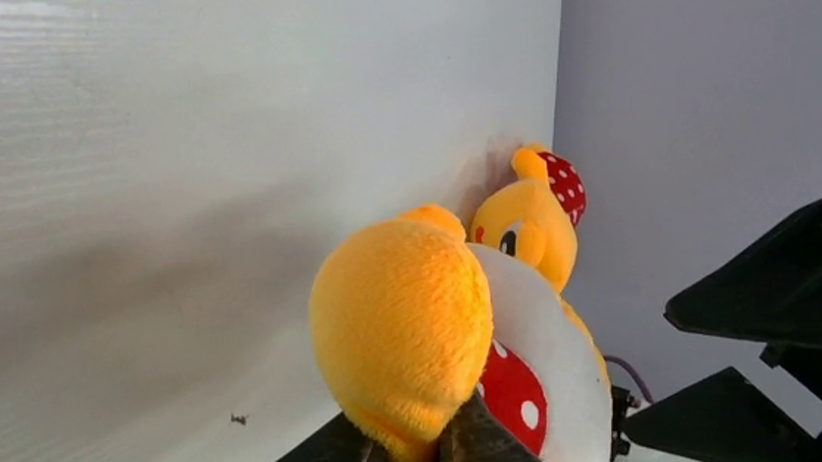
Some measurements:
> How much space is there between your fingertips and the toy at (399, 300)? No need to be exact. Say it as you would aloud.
six centimetres
